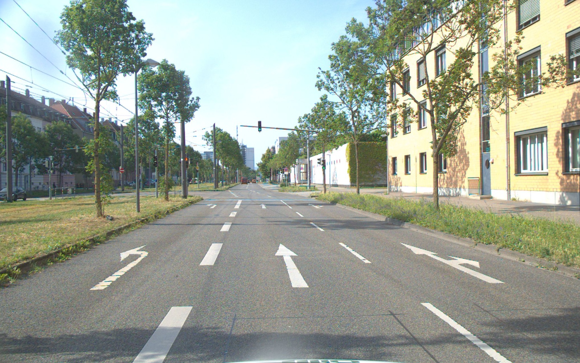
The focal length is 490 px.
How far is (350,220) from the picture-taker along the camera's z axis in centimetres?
1800

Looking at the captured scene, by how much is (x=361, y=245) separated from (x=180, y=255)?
4046 mm

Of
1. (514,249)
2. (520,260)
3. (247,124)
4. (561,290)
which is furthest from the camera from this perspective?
(247,124)

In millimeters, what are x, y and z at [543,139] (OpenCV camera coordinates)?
(11630, -1731, 22769)

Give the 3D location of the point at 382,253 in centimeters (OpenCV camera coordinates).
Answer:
(179, 144, 990)

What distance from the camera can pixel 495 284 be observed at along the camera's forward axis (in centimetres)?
694

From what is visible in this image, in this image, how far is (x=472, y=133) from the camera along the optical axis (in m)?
29.2

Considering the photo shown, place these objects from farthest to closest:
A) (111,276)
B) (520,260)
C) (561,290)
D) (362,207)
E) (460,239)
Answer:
(362,207)
(460,239)
(520,260)
(111,276)
(561,290)

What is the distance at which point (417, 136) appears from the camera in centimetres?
3859

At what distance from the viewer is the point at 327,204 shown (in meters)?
28.6

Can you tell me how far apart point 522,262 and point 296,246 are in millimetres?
4538

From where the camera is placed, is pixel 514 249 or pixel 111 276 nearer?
pixel 111 276

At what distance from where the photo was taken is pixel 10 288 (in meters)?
6.76

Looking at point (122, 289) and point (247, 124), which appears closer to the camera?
point (122, 289)

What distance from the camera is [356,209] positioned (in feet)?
79.2

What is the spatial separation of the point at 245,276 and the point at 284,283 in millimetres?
830

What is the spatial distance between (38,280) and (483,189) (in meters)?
25.6

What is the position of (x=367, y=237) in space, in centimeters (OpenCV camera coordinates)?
(190, 145, 1276)

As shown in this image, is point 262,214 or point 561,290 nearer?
point 561,290

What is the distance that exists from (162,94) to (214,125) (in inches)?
1313

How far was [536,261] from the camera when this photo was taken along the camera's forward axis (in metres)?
8.85

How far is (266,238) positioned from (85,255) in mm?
4363

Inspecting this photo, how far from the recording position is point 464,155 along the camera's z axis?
30.2 meters
